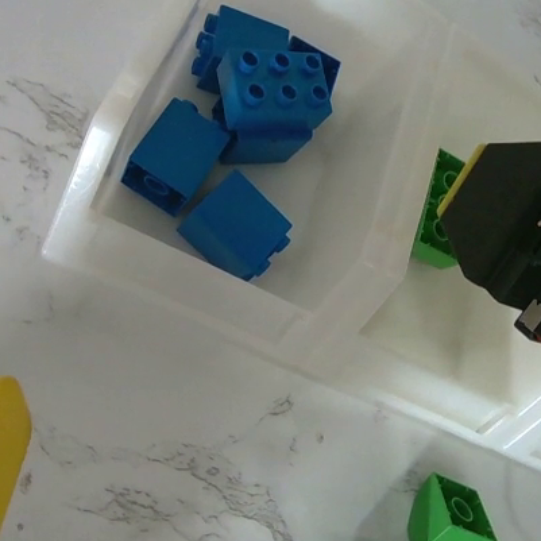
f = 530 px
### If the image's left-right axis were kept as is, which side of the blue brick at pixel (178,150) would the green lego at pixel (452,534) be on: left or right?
Right

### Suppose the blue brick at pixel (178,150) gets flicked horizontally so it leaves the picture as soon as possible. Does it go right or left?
Left

